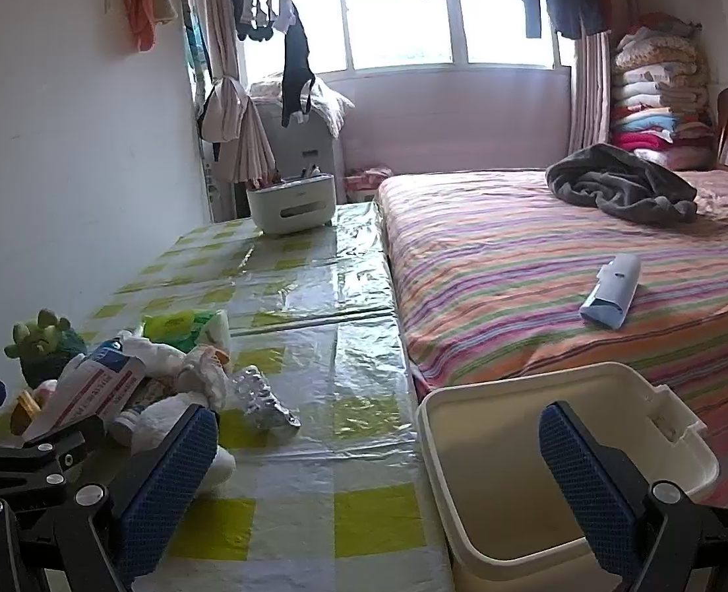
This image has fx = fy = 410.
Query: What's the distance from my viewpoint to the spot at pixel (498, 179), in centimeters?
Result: 131 centimeters
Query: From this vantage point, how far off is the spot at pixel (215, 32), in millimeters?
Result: 1501 millimeters
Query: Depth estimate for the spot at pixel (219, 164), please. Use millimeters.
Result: 1821 millimeters
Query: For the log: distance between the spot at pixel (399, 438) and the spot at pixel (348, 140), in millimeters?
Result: 2602 millimeters
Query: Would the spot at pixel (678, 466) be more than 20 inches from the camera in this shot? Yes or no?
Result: no
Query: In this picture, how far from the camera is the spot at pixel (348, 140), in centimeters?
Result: 262 centimeters
